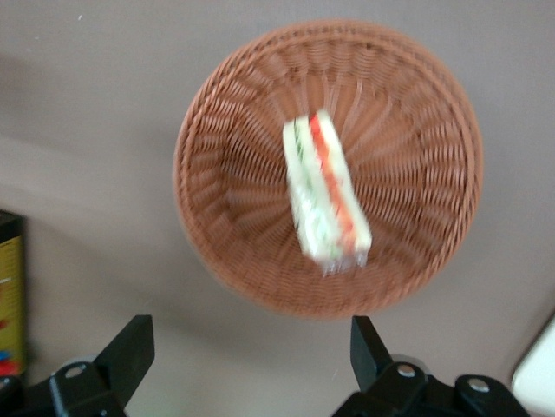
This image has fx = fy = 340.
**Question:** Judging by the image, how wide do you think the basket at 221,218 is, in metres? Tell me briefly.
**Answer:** The real width of the basket at 221,218 is roughly 0.287m.

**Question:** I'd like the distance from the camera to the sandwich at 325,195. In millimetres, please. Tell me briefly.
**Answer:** The sandwich at 325,195 is at a depth of 276mm.

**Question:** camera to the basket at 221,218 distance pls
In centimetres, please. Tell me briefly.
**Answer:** Along the camera's viewing axis, the basket at 221,218 is 37.9cm out.

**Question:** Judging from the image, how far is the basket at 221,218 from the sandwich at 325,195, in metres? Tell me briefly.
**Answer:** The real-world distance between the basket at 221,218 and the sandwich at 325,195 is approximately 0.147m.

